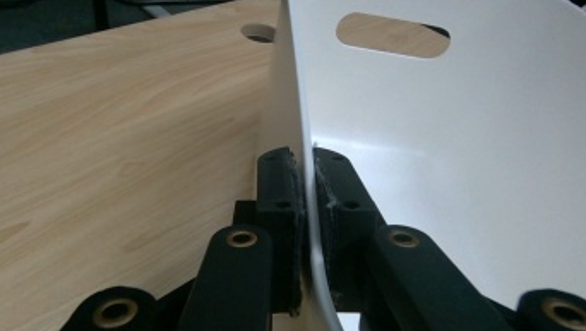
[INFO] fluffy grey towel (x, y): fluffy grey towel not visible
[INFO] white bin (x, y): [504, 175]
[INFO] the spot at pixel [21, 213] distance to camera: 22 cm
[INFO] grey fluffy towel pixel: not visible
